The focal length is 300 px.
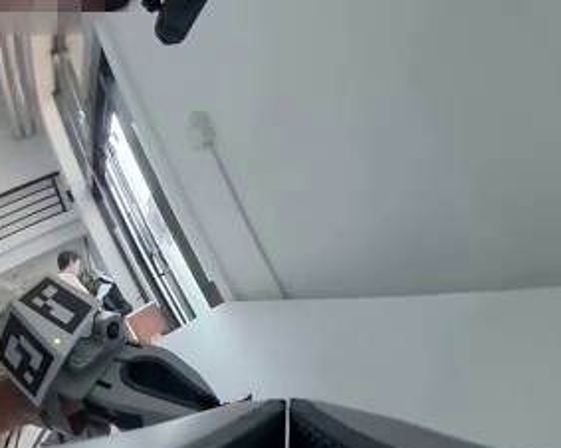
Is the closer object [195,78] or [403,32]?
[403,32]

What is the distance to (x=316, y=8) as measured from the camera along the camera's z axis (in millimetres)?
432

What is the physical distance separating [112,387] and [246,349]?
0.952 feet

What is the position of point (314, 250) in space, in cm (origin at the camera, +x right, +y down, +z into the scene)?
(7.5, 5.9, 65.6)

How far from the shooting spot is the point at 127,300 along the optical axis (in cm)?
380.7

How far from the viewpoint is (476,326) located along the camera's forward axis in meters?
0.231

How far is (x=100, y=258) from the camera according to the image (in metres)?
3.949

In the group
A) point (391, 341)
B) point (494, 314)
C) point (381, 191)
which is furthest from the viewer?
point (381, 191)

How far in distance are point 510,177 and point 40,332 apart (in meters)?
0.509

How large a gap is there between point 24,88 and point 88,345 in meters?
5.830

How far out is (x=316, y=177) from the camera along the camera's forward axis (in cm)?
57.3

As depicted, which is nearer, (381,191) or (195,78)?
(381,191)

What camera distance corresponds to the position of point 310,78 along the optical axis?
0.496 m

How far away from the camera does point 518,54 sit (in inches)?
10.47

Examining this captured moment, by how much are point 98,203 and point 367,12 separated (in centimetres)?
459.2

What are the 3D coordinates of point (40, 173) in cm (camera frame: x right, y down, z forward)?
(-436.9, -99.6, 466.1)

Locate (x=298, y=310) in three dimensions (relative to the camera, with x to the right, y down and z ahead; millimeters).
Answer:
(34, 164, 552)

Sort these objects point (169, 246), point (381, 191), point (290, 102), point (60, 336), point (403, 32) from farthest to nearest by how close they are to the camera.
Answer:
point (169, 246)
point (290, 102)
point (381, 191)
point (403, 32)
point (60, 336)

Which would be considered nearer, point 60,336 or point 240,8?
point 60,336

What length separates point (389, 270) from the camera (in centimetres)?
52.0

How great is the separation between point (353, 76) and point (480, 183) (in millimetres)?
244

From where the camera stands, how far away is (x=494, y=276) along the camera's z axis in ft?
1.234

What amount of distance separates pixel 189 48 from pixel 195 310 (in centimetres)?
226.4
